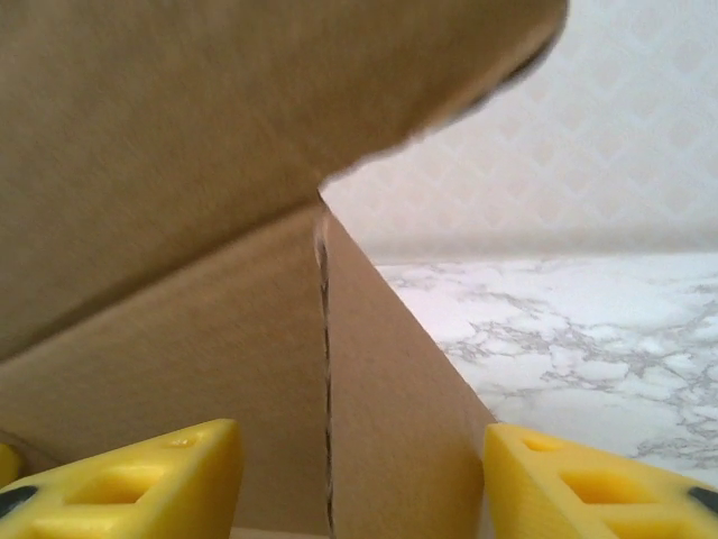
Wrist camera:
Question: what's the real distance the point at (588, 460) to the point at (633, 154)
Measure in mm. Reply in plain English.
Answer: Around 480 millimetres.

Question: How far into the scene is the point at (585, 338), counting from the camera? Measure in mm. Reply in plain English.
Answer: It's roughly 396 millimetres from the lens.

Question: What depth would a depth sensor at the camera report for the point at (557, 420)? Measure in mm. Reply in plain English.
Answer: Looks like 329 millimetres.

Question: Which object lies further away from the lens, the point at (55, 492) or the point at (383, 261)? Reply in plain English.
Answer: That would be the point at (383, 261).

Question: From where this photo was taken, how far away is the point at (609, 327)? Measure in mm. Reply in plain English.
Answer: Somewhere near 398 millimetres.

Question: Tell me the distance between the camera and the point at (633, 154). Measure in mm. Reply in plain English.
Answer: 453 millimetres, roughly.

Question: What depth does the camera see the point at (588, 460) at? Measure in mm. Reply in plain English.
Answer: That's 72 millimetres.

